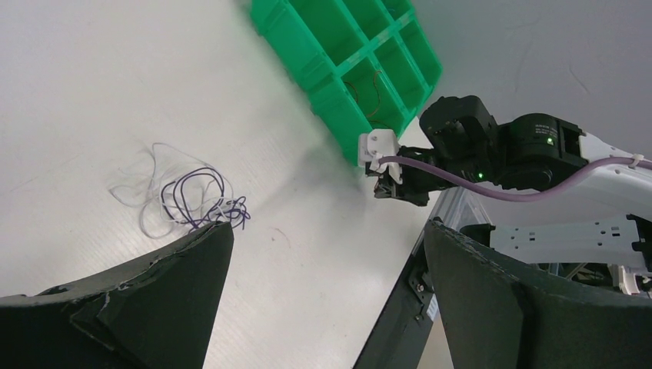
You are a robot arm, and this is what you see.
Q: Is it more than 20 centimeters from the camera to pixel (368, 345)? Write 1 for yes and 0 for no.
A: 1
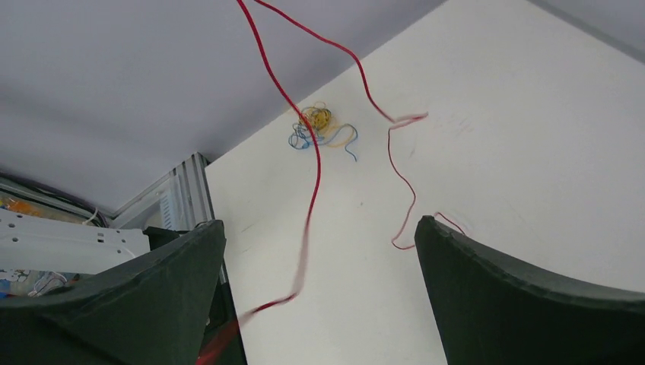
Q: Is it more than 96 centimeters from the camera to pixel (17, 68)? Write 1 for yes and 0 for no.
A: 0
